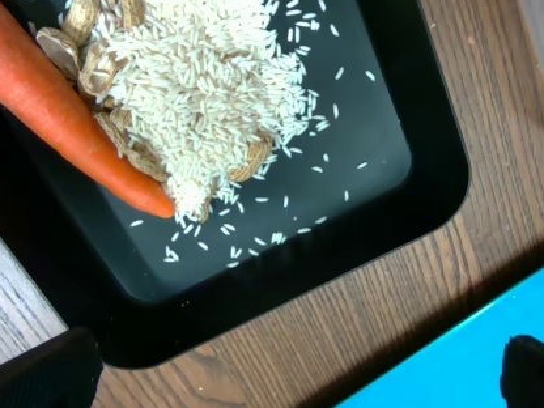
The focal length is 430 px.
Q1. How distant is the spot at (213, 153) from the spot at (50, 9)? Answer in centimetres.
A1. 8.9 centimetres

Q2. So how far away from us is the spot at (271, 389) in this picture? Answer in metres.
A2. 0.256 metres

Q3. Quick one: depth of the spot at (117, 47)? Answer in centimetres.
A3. 17.6 centimetres

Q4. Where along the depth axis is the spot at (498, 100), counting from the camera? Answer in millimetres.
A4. 216 millimetres

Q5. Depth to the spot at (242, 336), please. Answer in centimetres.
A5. 24.3 centimetres

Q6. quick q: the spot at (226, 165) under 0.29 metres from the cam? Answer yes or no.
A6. Yes

